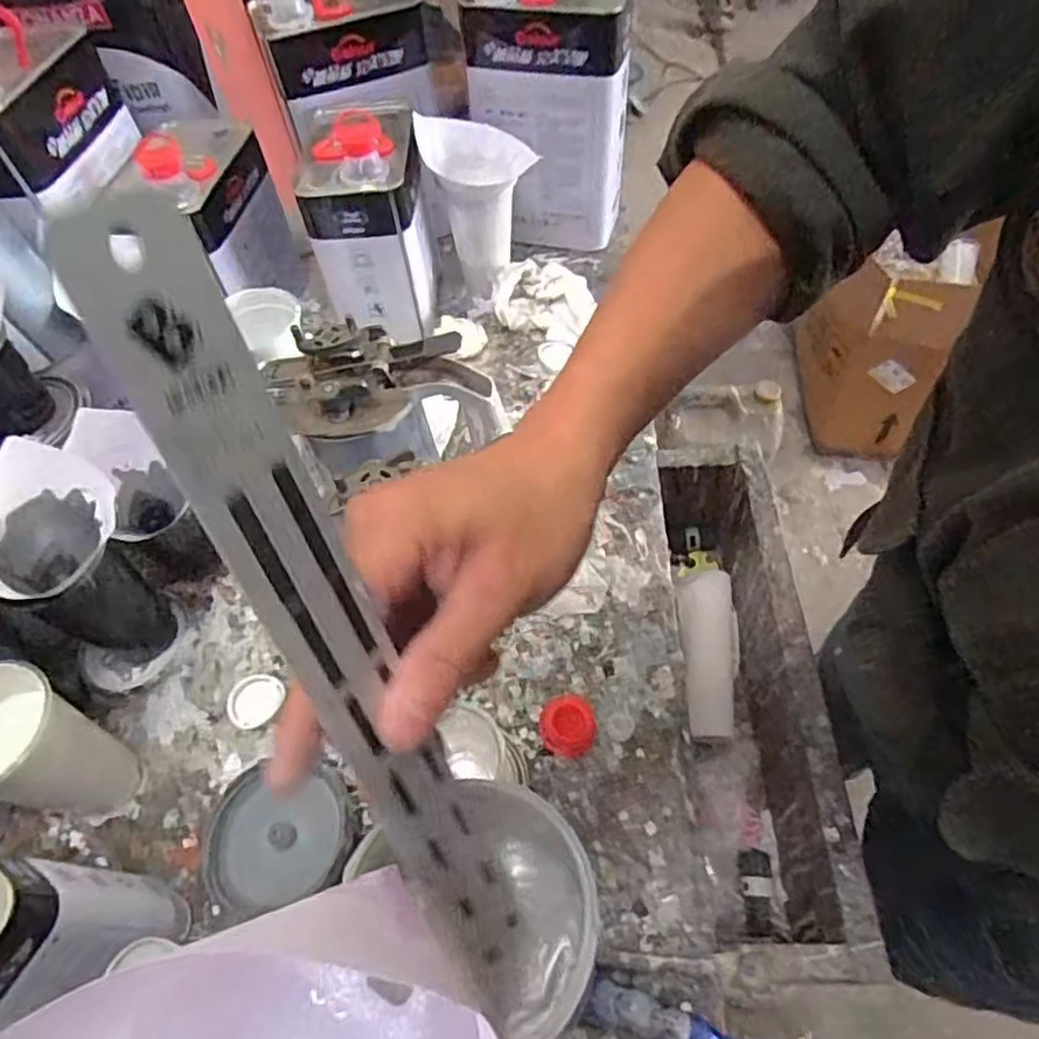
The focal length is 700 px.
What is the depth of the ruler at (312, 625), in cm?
21.0
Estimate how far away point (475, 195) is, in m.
0.729
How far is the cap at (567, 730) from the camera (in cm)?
53.0
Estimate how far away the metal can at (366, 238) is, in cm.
75.7
